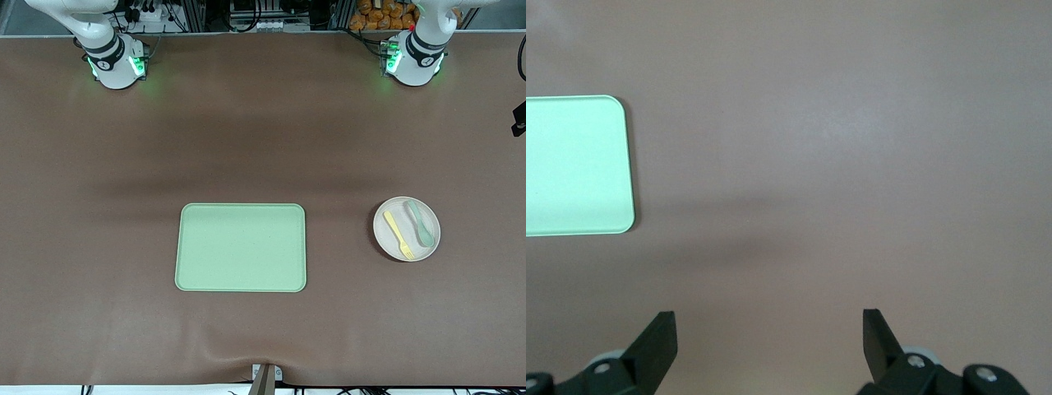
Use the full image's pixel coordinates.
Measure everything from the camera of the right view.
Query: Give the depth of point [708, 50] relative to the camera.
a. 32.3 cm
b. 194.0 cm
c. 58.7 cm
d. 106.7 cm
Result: c
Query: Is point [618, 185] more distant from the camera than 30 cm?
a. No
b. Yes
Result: b
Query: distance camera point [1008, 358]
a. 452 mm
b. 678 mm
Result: b
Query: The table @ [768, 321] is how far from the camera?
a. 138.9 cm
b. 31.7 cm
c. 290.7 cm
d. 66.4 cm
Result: d
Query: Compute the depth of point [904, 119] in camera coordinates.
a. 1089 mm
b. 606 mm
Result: b
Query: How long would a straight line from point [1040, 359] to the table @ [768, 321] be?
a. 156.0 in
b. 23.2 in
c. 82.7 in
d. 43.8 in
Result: b
